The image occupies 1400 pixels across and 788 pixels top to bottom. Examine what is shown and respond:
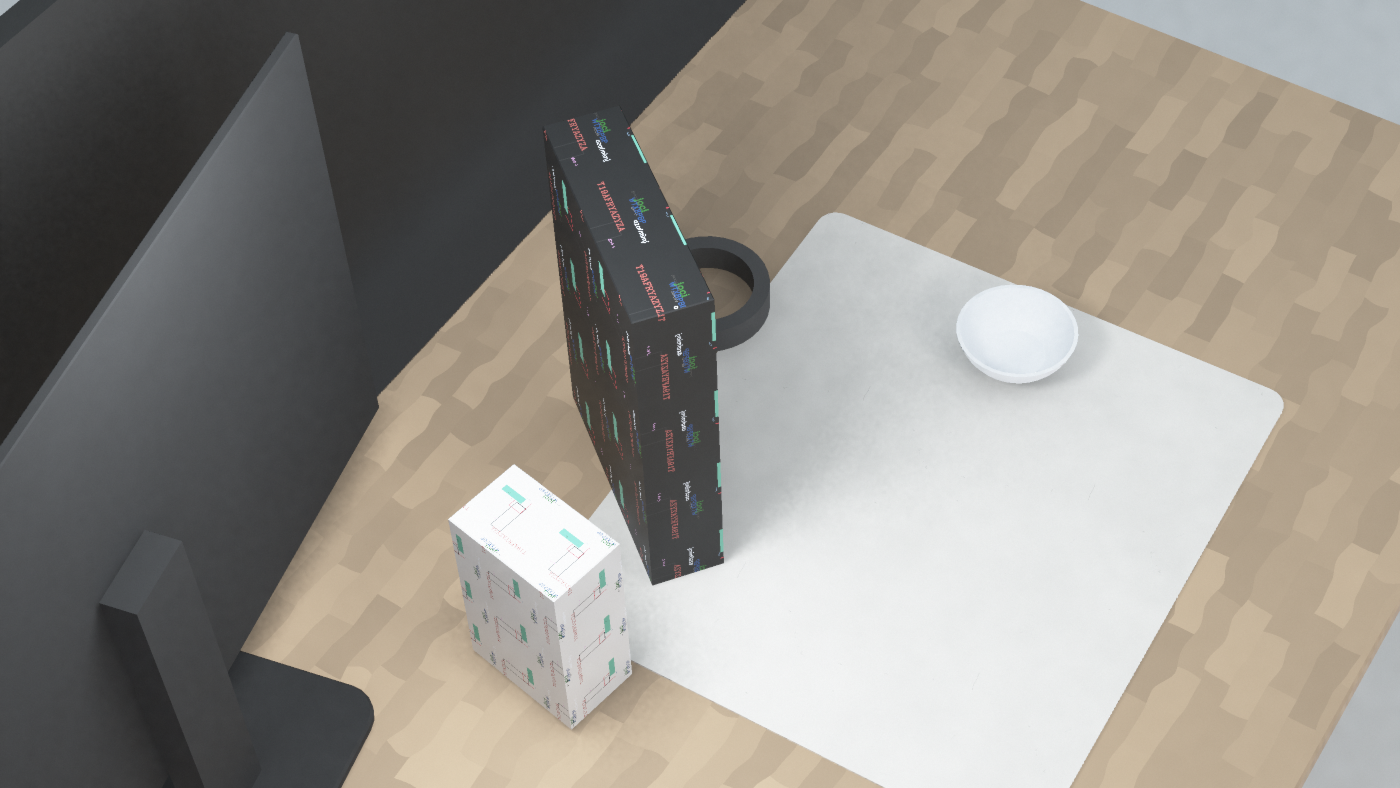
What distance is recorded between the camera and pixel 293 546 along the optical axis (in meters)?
1.613

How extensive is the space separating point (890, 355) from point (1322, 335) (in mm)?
337

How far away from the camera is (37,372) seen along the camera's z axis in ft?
5.112

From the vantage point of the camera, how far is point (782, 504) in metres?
1.729

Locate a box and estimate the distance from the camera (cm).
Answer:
[543, 595], 149.5 cm

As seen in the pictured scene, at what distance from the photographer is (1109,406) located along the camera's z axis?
1.778 m

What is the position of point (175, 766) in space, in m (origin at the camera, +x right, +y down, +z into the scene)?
(-0.336, 0.239, 1.496)

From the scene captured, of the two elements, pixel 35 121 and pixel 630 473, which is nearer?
pixel 35 121

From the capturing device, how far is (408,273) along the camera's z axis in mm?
1928

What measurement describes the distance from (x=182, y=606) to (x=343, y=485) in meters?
0.357

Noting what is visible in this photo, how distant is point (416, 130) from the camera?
1844 mm

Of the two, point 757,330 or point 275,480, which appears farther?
point 757,330

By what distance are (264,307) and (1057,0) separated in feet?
2.925

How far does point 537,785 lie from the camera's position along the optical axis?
1.589 metres

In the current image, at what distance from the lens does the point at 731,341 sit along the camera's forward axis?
181.9cm

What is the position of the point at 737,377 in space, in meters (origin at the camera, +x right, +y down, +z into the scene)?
(0.029, -0.013, 1.807)

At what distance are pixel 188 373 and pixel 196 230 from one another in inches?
3.61
